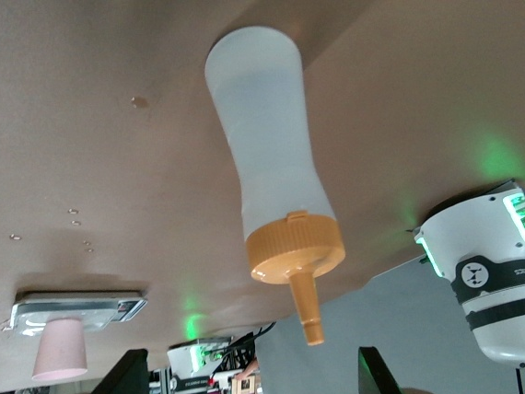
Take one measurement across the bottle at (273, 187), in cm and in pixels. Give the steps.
True size ≈ 4.4 cm
Endpoints: (241, 195), (318, 177)
Apparent size = √((318 − 241)² + (195 − 177)²) = 79 px
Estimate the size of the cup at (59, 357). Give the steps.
True size ≈ 9.7 cm
Endpoints: (59, 318), (59, 380)
Apparent size = 380 − 318 = 62 px
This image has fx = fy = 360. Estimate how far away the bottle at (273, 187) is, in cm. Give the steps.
Distance = focal length × true size / apparent size = 360 × 4.4 / 79 = 20.1 cm
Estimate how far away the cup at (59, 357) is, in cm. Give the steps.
Distance = focal length × true size / apparent size = 360 × 9.7 / 62 = 56.3 cm
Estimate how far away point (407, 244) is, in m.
0.737
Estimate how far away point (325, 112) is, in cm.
32.2
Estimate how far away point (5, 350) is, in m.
0.854
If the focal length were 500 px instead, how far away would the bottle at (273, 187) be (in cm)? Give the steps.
Distance = focal length × true size / apparent size = 500 × 4.4 / 79 = 27.8 cm
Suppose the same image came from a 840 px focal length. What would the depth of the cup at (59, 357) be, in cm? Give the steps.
Distance = focal length × true size / apparent size = 840 × 9.7 / 62 = 131.4 cm
